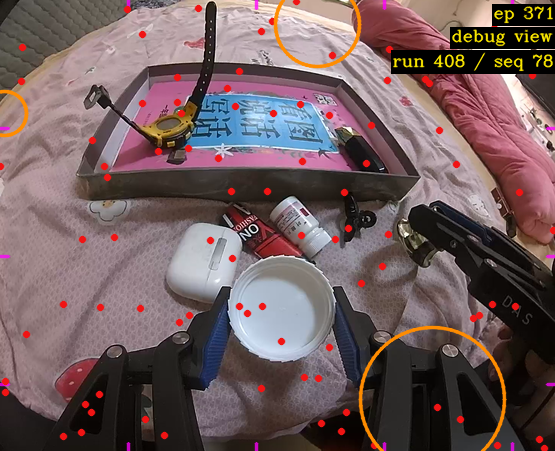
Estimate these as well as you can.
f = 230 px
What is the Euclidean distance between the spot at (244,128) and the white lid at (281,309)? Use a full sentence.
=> A string stretched from the spot at (244,128) to the white lid at (281,309) would measure 18.9 cm.
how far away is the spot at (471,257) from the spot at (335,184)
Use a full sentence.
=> The spot at (335,184) and the spot at (471,257) are 11.9 cm apart.
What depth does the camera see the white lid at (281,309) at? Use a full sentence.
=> Seen from the camera, the white lid at (281,309) lies at a depth of 10.6 cm.
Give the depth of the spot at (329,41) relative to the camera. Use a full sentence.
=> The depth of the spot at (329,41) is 51.5 cm.
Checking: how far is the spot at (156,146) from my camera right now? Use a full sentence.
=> The camera is separated from the spot at (156,146) by 18.1 cm.
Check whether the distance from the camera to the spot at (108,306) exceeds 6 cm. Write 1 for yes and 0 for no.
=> 1
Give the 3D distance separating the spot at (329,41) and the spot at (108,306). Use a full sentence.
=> A string stretched from the spot at (329,41) to the spot at (108,306) would measure 75.6 cm.
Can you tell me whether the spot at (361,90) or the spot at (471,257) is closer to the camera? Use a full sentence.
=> Of the spot at (361,90) and the spot at (471,257), the lower depth value goes to the spot at (471,257).
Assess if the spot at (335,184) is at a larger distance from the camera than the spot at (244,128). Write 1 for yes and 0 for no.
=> 0
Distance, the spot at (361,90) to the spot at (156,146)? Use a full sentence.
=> The spot at (156,146) lies at a distance from the spot at (361,90) of about 39.6 cm.
